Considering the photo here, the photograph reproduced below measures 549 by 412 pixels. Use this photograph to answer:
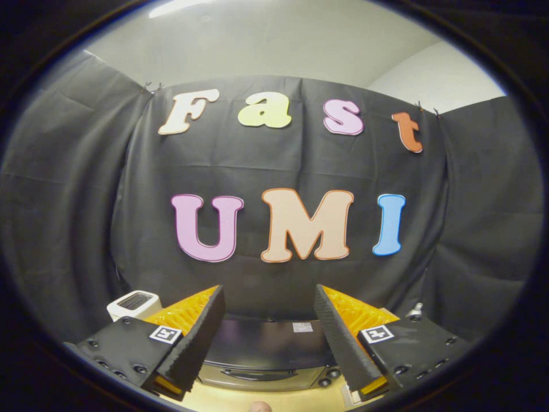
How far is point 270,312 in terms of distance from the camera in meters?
0.659

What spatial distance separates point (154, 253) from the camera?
25.80 inches

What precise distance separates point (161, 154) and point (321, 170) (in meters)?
0.675

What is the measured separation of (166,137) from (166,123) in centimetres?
9.5

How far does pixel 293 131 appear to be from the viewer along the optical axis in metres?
0.699

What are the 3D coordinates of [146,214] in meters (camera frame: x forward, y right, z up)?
(0.662, -0.544, -0.034)

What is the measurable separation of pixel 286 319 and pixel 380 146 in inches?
38.28

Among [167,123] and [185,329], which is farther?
[167,123]

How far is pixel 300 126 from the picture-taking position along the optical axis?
70.1cm

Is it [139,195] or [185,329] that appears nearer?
[185,329]

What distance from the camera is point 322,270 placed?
0.679 meters

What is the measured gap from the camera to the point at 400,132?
0.734 m

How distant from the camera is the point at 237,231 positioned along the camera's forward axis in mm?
672

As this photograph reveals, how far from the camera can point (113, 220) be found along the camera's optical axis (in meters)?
0.652

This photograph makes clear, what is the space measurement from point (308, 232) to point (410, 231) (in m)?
0.517

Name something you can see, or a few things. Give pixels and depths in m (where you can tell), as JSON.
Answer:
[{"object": "small pale sticker", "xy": [302, 328]}, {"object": "toaster oven", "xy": [265, 349]}, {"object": "long handle", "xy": [253, 376]}, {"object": "pale ceiling", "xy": [271, 40]}, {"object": "light wooden tabletop", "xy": [226, 400]}, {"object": "small square marker tag", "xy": [166, 335], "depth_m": 0.054}]

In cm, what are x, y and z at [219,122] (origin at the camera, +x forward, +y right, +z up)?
(69.6, -23.2, 40.8)
